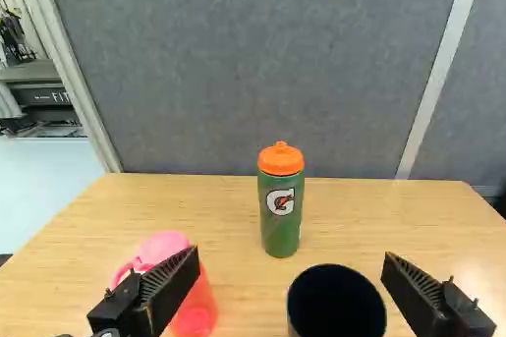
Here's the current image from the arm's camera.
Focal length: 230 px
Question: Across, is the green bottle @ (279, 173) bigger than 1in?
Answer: Yes.

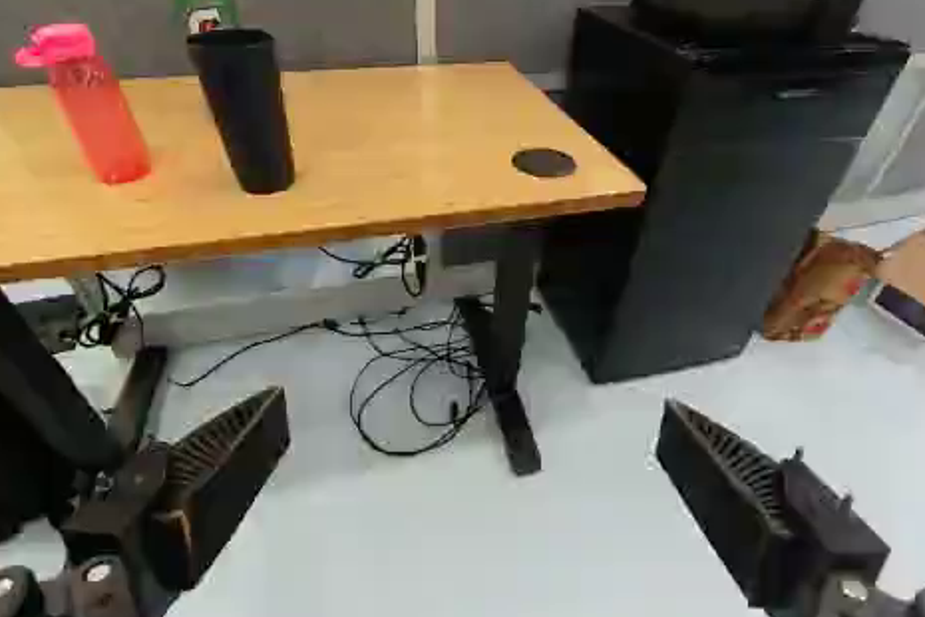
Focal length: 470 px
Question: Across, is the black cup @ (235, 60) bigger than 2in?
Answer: Yes.

